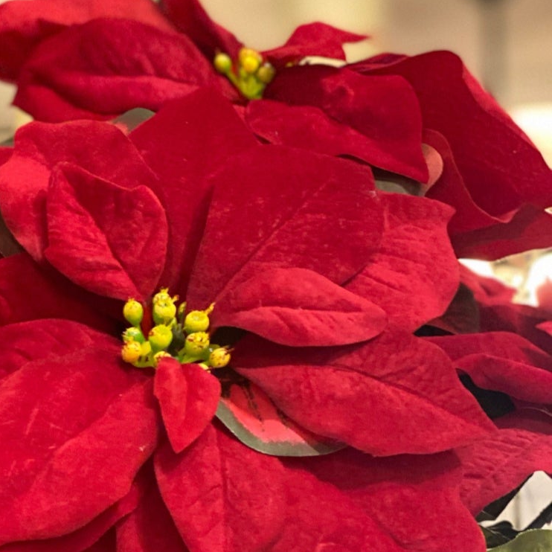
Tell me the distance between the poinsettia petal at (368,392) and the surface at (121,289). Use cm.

~8.9 centimeters

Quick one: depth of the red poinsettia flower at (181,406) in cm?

~61.2 centimeters

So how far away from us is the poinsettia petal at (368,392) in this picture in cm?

~62.6 centimeters

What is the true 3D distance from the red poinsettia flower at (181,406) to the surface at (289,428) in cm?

~4.0 centimeters

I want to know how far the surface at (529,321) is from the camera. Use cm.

~74.1 centimeters

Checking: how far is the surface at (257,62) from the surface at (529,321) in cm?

~14.2 centimeters

